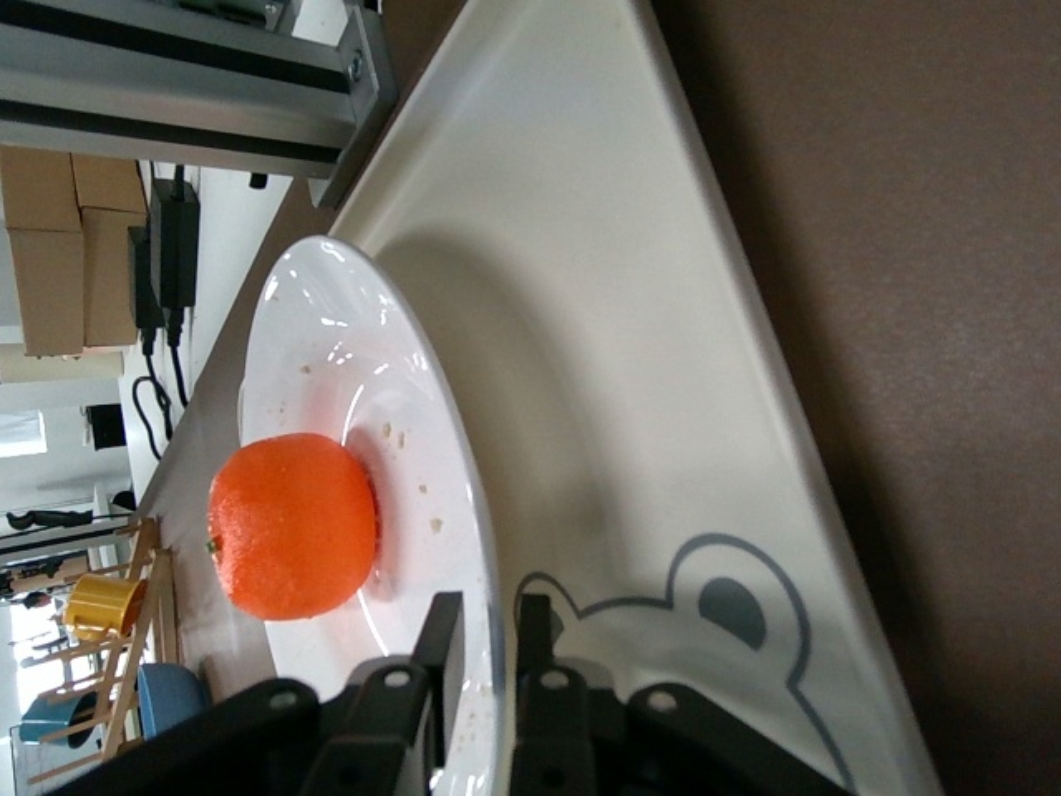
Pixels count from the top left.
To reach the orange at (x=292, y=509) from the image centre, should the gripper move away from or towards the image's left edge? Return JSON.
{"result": "towards"}
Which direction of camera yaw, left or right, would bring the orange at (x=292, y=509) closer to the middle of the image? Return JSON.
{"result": "left"}
